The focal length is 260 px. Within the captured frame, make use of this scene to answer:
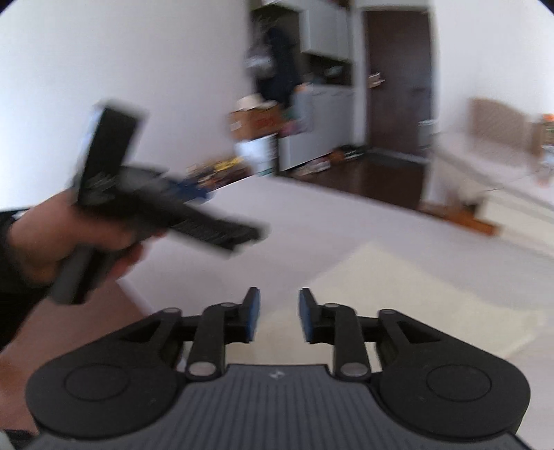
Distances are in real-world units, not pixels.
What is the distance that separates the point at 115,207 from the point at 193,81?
6.379 ft

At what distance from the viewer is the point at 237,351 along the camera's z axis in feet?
0.660

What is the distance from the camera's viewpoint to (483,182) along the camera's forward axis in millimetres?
306

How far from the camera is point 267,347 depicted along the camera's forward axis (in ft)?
0.668

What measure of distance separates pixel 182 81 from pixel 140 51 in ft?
1.393

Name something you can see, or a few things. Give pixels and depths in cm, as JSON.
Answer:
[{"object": "towel", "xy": [416, 294], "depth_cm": 24.1}]

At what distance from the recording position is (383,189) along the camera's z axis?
2144mm

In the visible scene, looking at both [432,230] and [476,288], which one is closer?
[476,288]

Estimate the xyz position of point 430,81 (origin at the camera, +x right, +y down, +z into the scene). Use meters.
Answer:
(1.844, -1.846, 2.295)

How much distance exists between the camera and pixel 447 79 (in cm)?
119.2

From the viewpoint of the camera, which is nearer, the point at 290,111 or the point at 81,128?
the point at 81,128

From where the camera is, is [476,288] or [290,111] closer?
[476,288]

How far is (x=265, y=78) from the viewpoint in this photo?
79.69 inches

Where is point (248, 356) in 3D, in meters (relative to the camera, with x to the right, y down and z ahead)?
(-0.024, 0.101, 0.196)

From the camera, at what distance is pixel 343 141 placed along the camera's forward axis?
2.959m

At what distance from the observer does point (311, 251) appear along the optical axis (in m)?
0.324

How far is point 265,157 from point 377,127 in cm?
192.9

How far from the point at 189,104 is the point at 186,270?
1.803 m
